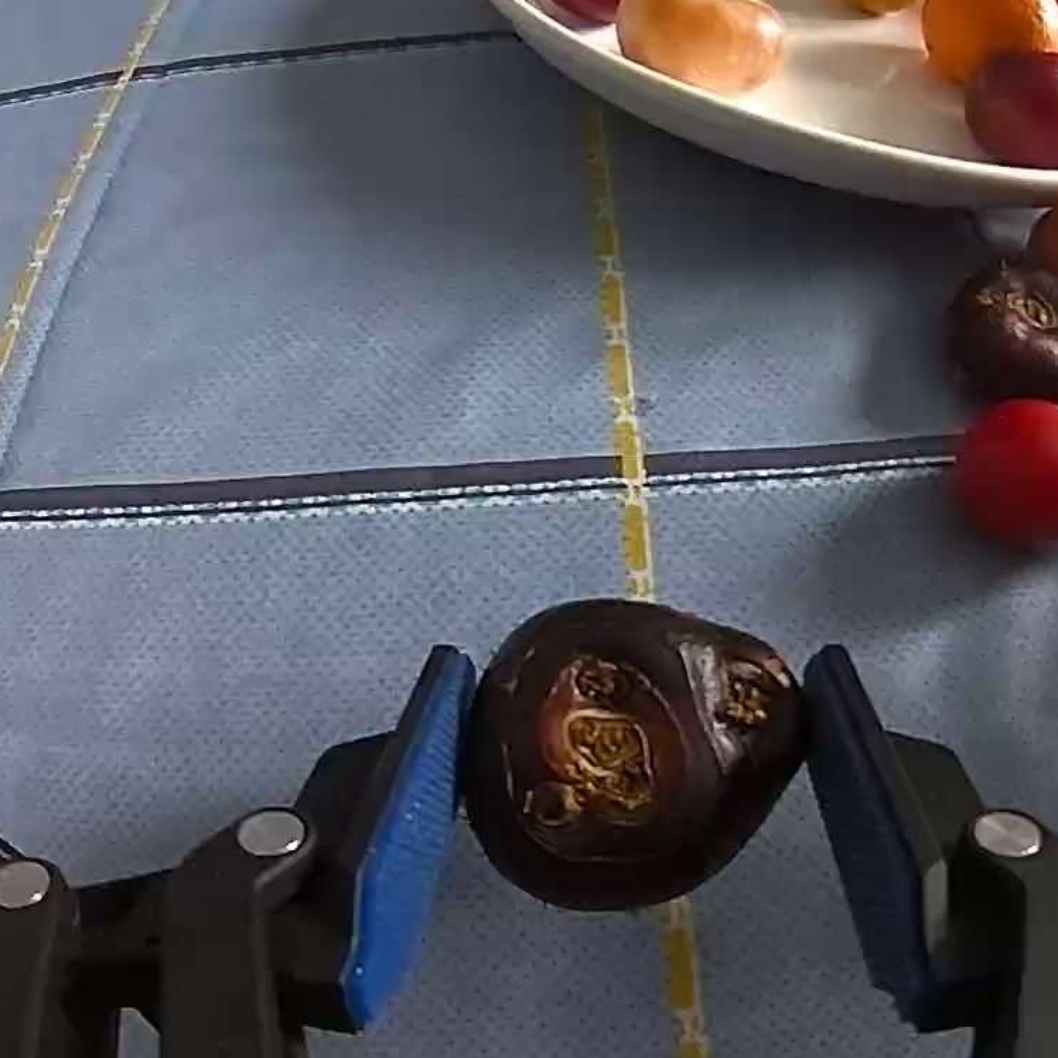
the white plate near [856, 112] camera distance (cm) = 23.8
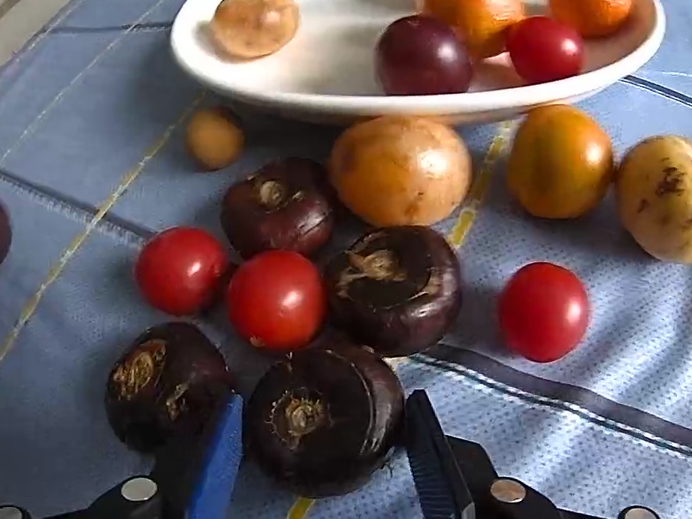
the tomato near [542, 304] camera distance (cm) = 11.3
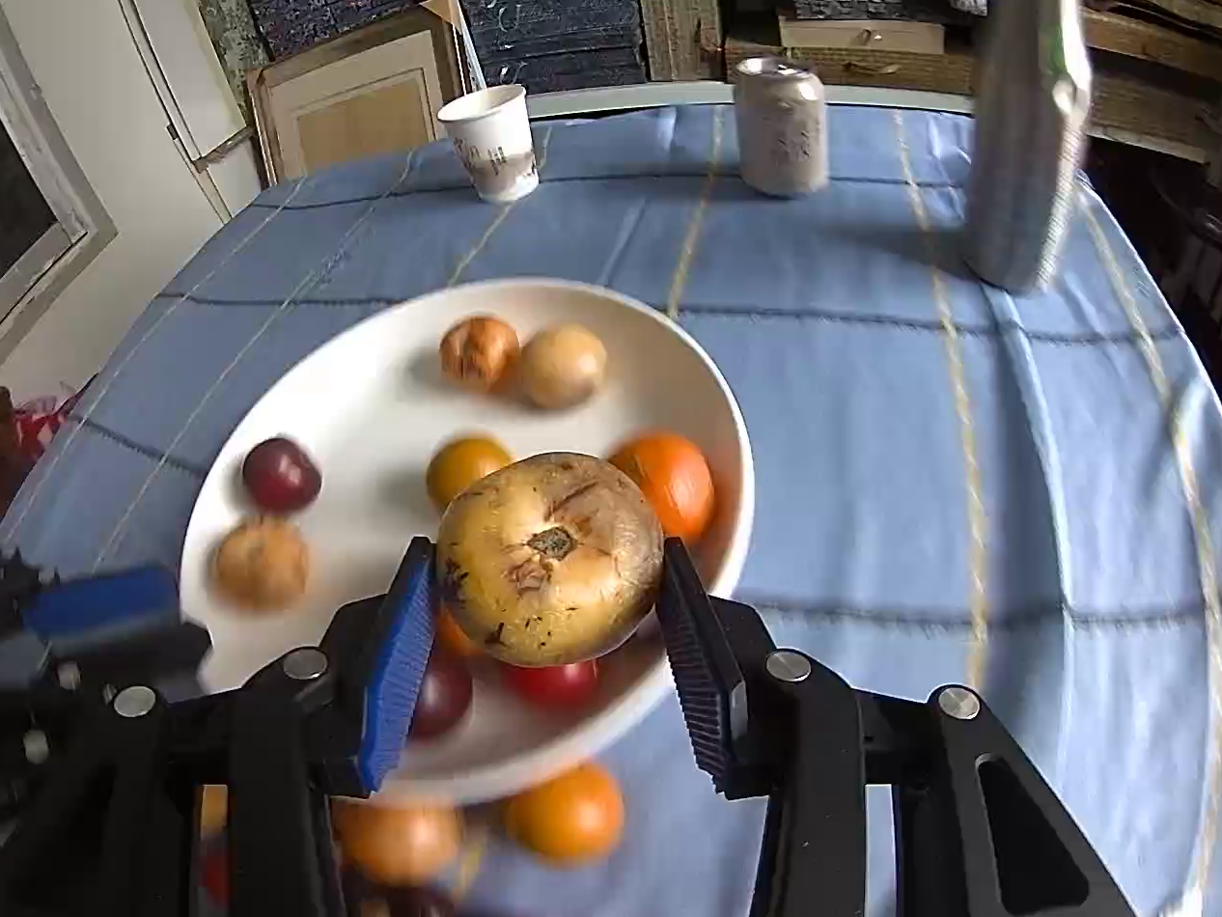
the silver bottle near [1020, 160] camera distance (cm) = 22.2
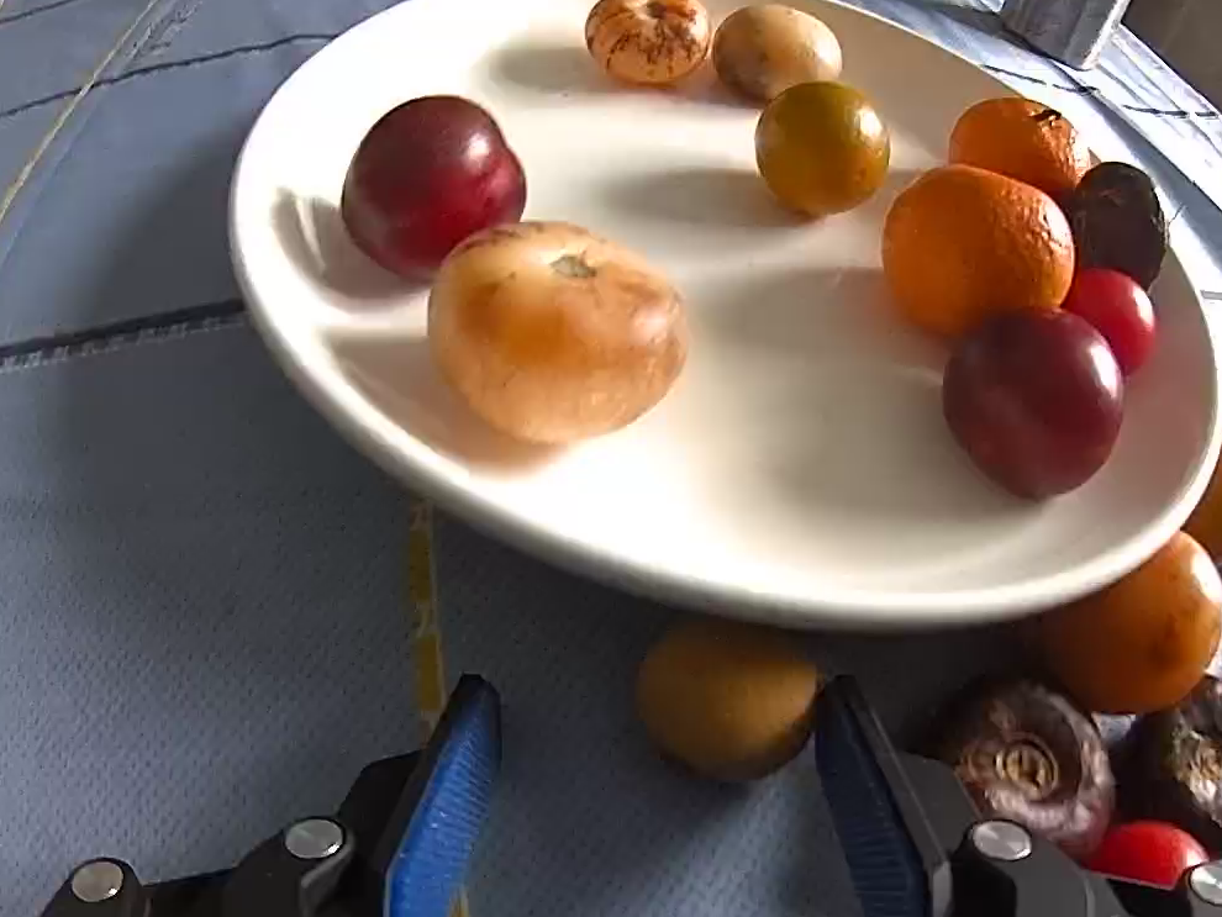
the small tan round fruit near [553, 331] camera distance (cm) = 11.6
